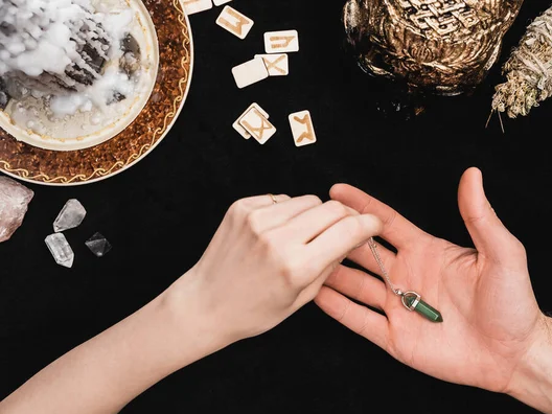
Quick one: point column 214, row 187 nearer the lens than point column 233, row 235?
No.

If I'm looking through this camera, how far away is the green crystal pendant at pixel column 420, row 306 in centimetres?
59.7 cm.

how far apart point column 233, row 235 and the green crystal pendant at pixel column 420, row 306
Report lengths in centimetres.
15.1 cm.

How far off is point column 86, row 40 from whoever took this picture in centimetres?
61.0 cm.

